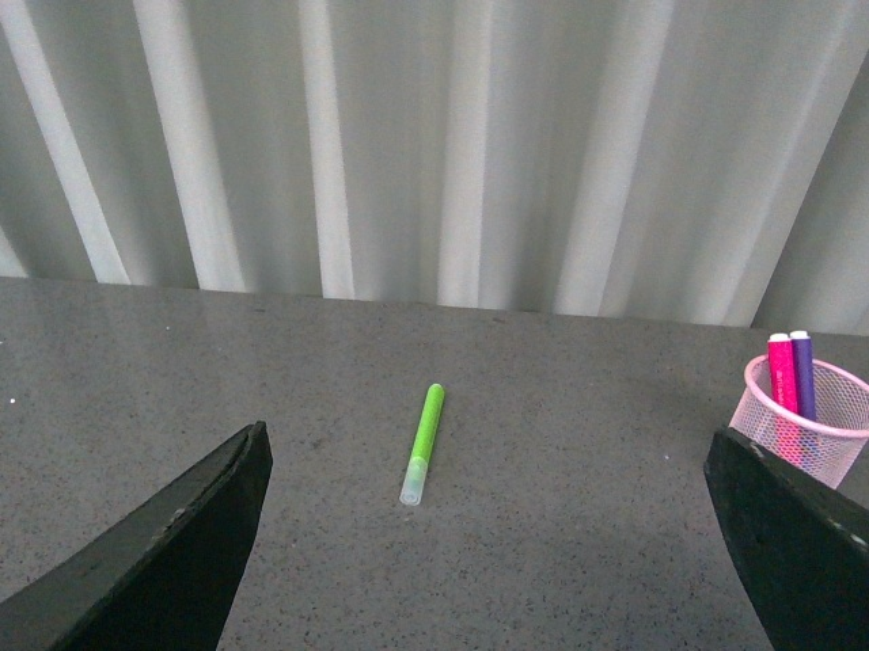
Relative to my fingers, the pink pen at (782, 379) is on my right.
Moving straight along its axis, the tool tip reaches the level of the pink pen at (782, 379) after 23.9 centimetres.
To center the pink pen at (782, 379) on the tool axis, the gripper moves 24.1 centimetres to the right and 15.2 centimetres down.
